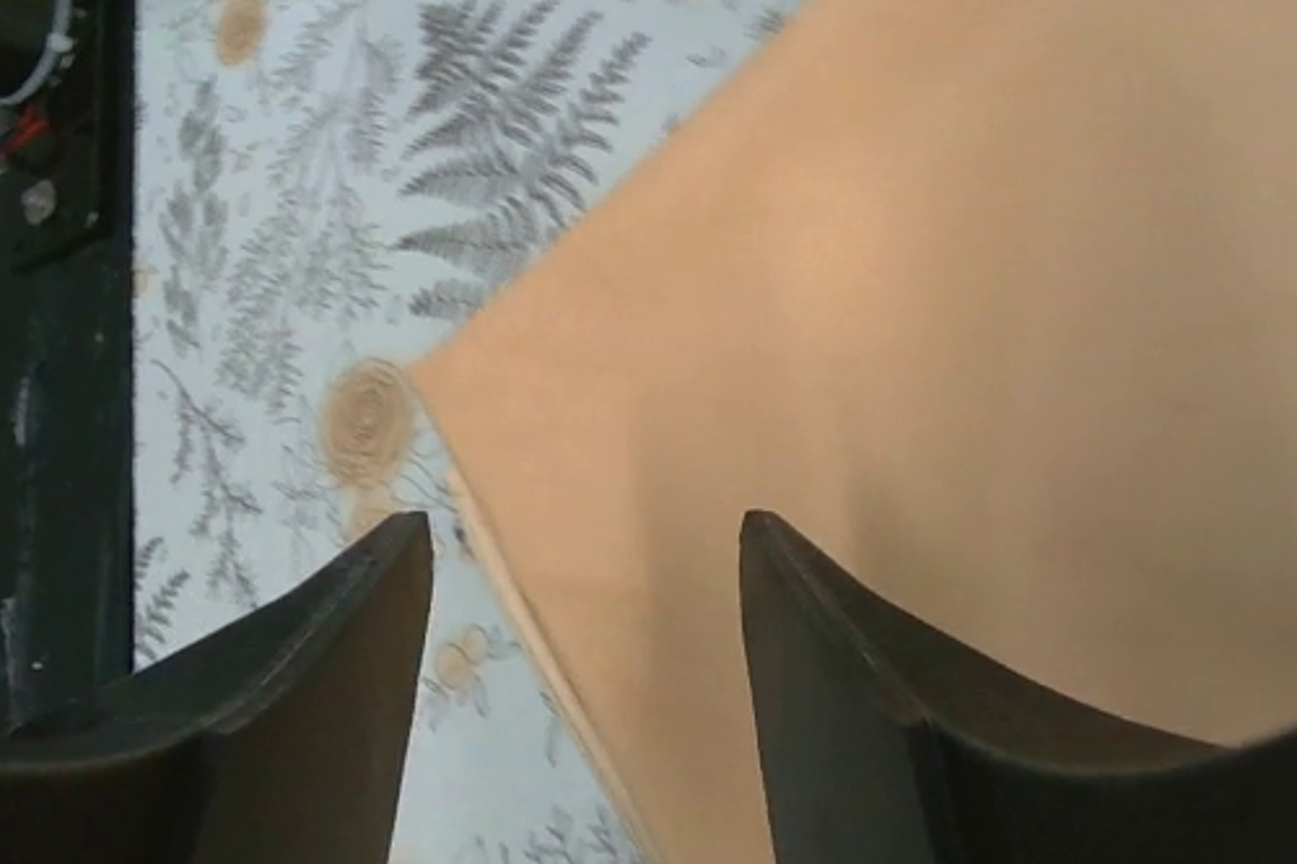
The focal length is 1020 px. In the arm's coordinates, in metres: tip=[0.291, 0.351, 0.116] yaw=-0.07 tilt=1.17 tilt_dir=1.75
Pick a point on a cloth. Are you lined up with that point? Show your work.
Cloth: pixel (1020, 284)
Going straight down, the gripper lands at: (809, 576)
Offset right in the picture ~ 0.052 m
Offset up in the picture ~ 0.061 m
Picture right, in the arm's axes = (cos(yaw), sin(yaw)) = (cos(-0.07), sin(-0.07)) = (0.998, -0.070)
Picture up, in the arm's axes = (-sin(yaw), cos(yaw)) = (0.070, 0.998)
Move = offset right * picture right + offset up * picture up = 0.052 * (0.998, -0.070) + 0.061 * (0.070, 0.998) = (0.056, 0.057) m
New position = tip + move = (0.291, 0.351) + (0.056, 0.057) = (0.347, 0.408) m
Length of the move = sqrt(0.056**2 + 0.057**2) = 0.080 m
Lined up (within 0.02 m)? 0.080 >= 0.02, so no
